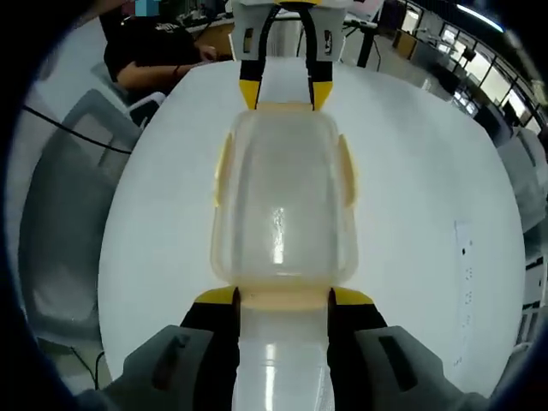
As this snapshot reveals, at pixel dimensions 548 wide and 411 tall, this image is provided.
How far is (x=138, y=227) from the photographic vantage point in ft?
0.626

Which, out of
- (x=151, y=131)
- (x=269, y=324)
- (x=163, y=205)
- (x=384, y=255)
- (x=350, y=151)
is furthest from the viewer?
(x=151, y=131)

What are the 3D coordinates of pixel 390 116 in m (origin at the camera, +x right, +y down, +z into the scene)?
(0.213, -0.180, 0.271)

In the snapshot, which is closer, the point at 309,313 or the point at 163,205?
the point at 309,313

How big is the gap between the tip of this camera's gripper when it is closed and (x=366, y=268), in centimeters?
9.4

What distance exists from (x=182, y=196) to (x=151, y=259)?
9.1cm

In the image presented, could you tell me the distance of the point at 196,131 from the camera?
0.249 meters

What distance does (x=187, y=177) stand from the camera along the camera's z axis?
0.217 m

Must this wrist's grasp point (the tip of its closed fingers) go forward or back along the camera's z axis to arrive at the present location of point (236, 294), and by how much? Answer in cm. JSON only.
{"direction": "back", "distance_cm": 2.6}

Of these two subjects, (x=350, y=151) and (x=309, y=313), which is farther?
(x=350, y=151)

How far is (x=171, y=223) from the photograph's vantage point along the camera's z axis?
0.194 m

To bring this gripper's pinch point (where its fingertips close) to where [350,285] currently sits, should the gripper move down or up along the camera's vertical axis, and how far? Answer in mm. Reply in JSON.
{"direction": "down", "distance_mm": 25}

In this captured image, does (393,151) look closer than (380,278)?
No

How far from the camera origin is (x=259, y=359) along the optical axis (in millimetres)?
140

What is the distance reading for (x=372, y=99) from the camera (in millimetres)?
289

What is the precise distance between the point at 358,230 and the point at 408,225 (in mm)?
76

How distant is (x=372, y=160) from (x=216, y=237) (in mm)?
227

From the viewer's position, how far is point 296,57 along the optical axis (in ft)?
1.184

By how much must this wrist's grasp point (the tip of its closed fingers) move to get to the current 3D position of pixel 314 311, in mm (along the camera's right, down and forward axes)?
(22, 48, 33)

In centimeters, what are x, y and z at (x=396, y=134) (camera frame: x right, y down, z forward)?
(20.0, -12.9, 25.1)

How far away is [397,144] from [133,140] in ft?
1.585

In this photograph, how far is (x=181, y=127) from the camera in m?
0.256

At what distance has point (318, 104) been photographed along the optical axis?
0.170 m

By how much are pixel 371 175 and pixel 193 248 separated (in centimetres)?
23.8

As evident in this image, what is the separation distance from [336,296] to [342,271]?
8.8cm

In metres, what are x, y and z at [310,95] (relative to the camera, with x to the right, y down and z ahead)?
(0.031, -0.120, 0.164)

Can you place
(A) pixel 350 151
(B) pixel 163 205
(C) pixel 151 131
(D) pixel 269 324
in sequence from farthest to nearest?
(C) pixel 151 131
(A) pixel 350 151
(B) pixel 163 205
(D) pixel 269 324
